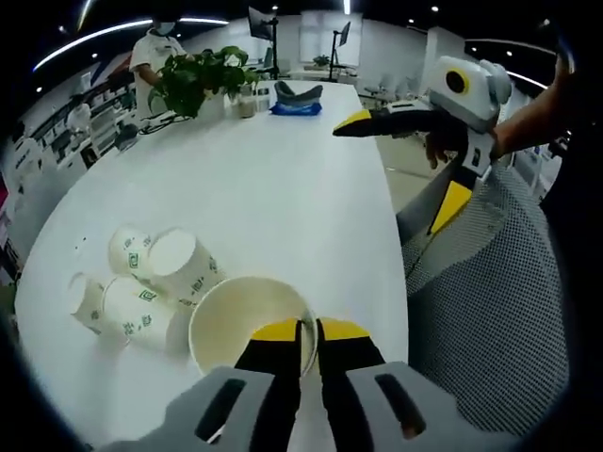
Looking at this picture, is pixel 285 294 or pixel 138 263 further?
pixel 138 263

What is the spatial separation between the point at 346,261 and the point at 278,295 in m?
0.14

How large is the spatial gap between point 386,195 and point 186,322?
34.6 cm

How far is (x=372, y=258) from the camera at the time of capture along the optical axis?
0.24 meters

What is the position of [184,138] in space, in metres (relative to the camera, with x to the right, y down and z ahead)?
(-0.396, -0.281, 0.513)

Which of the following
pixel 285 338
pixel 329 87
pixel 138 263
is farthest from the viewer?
pixel 329 87

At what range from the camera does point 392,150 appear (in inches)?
91.20

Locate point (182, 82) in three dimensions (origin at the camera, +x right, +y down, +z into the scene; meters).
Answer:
(-0.367, -0.424, 0.387)

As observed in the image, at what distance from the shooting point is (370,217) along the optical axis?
29.0 cm

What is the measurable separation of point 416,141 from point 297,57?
3745 millimetres

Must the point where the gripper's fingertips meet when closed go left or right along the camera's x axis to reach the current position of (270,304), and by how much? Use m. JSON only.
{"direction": "left", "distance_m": 0.021}

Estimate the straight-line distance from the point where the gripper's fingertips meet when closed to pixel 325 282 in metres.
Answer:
0.10

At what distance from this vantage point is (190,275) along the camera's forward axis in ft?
0.45

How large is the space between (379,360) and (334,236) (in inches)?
8.07

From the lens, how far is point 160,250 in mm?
138

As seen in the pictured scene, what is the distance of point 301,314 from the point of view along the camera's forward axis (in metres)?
0.12

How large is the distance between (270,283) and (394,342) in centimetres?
15.2

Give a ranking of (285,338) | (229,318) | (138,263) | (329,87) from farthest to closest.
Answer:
(329,87) → (138,263) → (229,318) → (285,338)

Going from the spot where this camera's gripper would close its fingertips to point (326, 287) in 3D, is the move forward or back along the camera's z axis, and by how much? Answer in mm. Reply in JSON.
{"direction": "forward", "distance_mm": 90}

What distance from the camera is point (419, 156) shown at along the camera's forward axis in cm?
227.5

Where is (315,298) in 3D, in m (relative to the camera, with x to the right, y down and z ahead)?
(0.009, 0.079, 0.205)

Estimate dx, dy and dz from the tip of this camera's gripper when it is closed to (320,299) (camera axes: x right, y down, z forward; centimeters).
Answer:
(1.8, 2.9, 7.9)

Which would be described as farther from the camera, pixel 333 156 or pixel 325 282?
pixel 333 156

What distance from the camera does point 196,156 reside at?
0.42 m

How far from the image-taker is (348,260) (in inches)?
9.38

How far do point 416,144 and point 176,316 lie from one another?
10.949ft

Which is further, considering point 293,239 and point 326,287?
point 293,239
